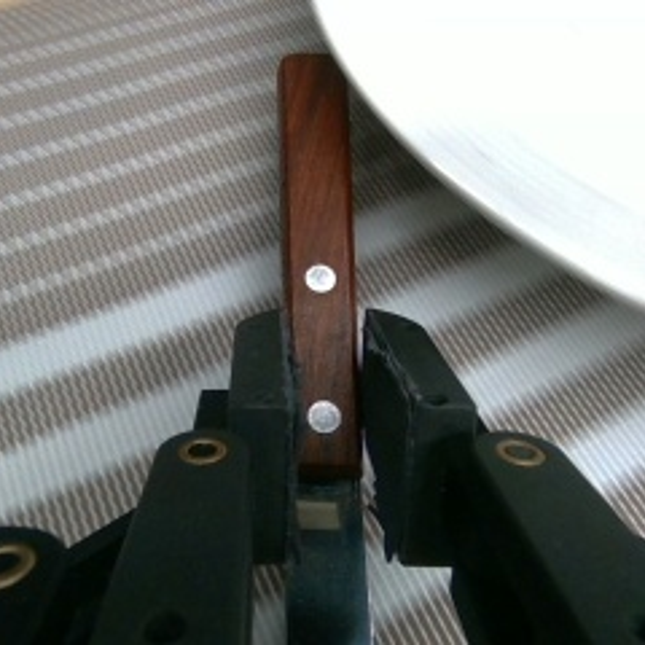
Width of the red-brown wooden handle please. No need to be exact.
1 centimetre
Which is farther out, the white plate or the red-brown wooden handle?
the white plate
